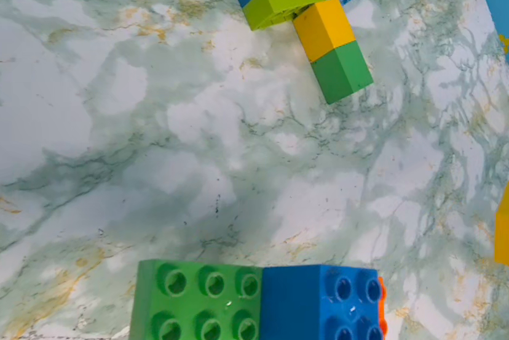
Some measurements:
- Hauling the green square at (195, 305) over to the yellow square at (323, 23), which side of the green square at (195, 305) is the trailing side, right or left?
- Left
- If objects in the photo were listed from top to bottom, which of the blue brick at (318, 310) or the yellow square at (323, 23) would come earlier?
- The yellow square
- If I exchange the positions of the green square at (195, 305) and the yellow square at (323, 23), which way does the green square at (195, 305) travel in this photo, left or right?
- Right
